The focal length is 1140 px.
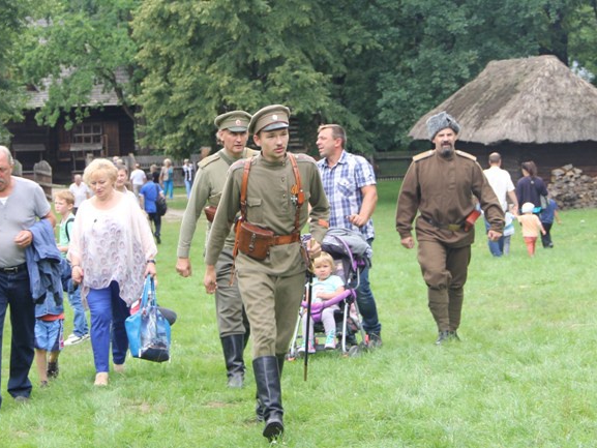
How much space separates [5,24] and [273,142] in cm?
2314

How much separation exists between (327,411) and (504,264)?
11.3 meters

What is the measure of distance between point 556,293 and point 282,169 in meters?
7.47

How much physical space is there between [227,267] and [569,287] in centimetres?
689

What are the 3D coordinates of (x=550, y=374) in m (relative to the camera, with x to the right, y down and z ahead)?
(1.80, 1.07, 8.10)

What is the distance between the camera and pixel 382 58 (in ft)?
136

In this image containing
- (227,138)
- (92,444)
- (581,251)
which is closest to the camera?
(92,444)

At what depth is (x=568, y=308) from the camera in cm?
1265

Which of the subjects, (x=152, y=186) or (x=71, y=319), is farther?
(x=152, y=186)

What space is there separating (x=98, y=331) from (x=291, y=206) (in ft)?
9.00

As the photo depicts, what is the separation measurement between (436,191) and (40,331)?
3707 millimetres

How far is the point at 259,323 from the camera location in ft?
23.8

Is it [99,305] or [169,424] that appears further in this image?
[99,305]

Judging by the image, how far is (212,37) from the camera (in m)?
38.3

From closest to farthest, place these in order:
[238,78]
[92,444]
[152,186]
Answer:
[92,444] < [152,186] < [238,78]

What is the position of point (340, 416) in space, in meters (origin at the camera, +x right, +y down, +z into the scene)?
(0.28, 1.25, 7.39)

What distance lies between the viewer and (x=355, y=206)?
10.4 m

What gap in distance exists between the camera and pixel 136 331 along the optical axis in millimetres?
9285

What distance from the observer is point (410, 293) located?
616 inches

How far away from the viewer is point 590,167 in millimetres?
34649

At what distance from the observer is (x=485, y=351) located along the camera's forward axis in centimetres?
955

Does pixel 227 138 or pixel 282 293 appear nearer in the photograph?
pixel 282 293

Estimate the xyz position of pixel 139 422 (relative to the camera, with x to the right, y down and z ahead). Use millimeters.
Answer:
(-1089, 1357, 7759)
